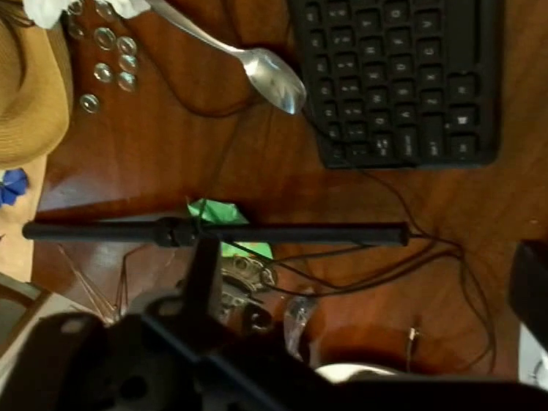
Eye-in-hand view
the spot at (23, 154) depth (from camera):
22.2 inches
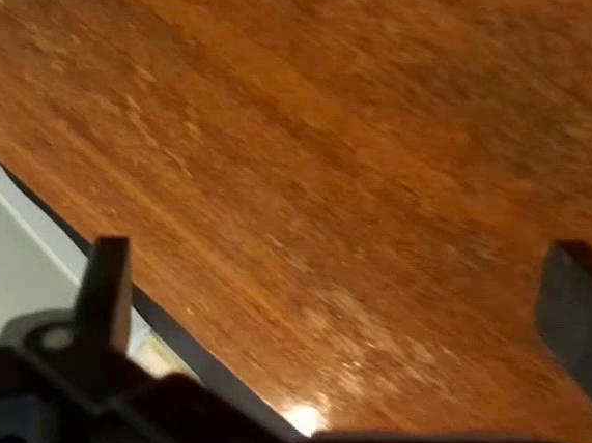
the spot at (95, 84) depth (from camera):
14.7 inches
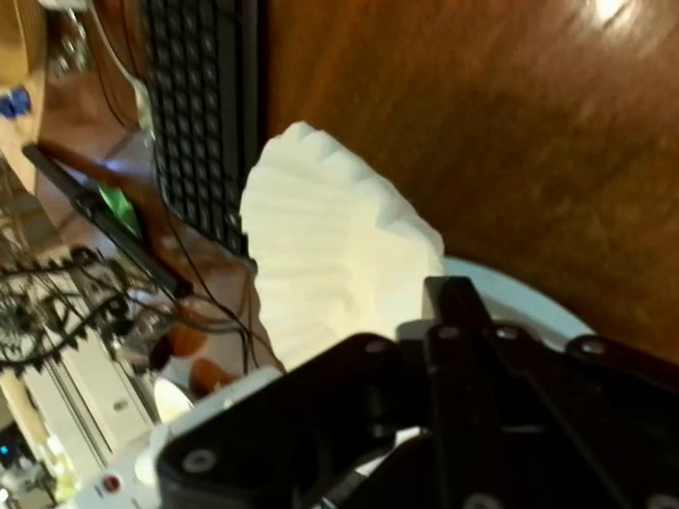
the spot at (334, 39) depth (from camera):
11.8 inches
